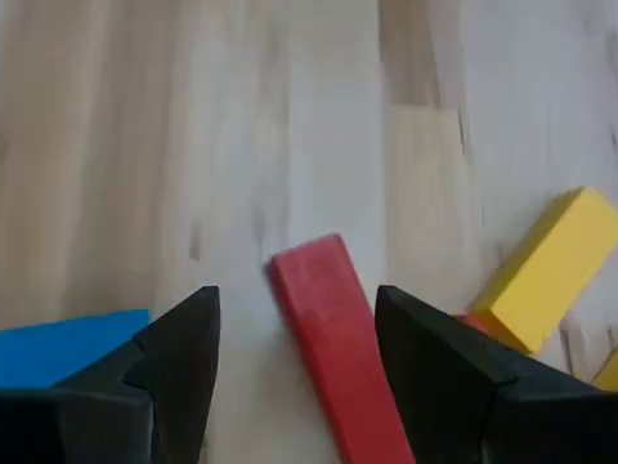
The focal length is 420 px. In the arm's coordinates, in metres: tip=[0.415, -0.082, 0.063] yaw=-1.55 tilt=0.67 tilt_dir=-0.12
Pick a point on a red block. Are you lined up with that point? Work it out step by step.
Red block: pixel (336, 338)
Going straight down, the gripper lands at: (264, 326)
Offset right in the image ≈ 0.026 m
Offset up in the image ≈ -0.006 m
Image right, in the arm's axes = (cos(yaw), sin(yaw)) = (cos(-1.55), sin(-1.55)) = (0.021, -1.000)
Image up, in the arm's axes = (-sin(yaw), cos(yaw)) = (1.000, 0.021)
Move = offset right × image right + offset up × image up = 0.026 × (0.021, -1.000) + (-0.006) × (1.000, 0.021) = (-0.005, -0.026) m
New position = tip + move = (0.415, -0.082) + (-0.005, -0.026) = (0.410, -0.108) m
Distance to move = √((-0.005)² + (-0.026)²) = 0.026 m
Lined up (within 0.02 m)? 0.026 ≥ 0.02, so no
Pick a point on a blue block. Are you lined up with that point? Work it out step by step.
Blue block: pixel (31, 351)
Going straight down, the gripper lands at: (264, 326)
Offset right in the image ≈ -0.083 m
Offset up in the image ≈ -0.011 m
Image right, in the arm's axes = (cos(yaw), sin(yaw)) = (cos(-1.55), sin(-1.55)) = (0.021, -1.000)
Image up, in the arm's axes = (-sin(yaw), cos(yaw)) = (1.000, 0.021)
Move = offset right × image right + offset up × image up = -0.083 × (0.021, -1.000) + (-0.011) × (1.000, 0.021) = (-0.013, 0.083) m
New position = tip + move = (0.415, -0.082) + (-0.013, 0.083) = (0.402, 0.001) m
Distance to move = √((-0.013)² + 0.083²) = 0.084 m
Lined up (within 0.02 m)? 0.084 ≥ 0.02, so no
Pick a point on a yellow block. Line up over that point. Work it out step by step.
Yellow block: pixel (550, 264)
Going straight down, the gripper lands at: (264, 326)
Offset right in the image ≈ 0.119 m
Offset up in the image ≈ 0.025 m
Image right, in the arm's axes = (cos(yaw), sin(yaw)) = (cos(-1.55), sin(-1.55)) = (0.021, -1.000)
Image up, in the arm's axes = (-sin(yaw), cos(yaw)) = (1.000, 0.021)
Move = offset right × image right + offset up × image up = 0.119 × (0.021, -1.000) + 0.025 × (1.000, 0.021) = (0.027, -0.118) m
New position = tip + move = (0.415, -0.082) + (0.027, -0.118) = (0.442, -0.200) m
Distance to move = √(0.027² + (-0.118)²) = 0.121 m
Lined up already (within 0.02 m)? 0.121 ≥ 0.02, so no
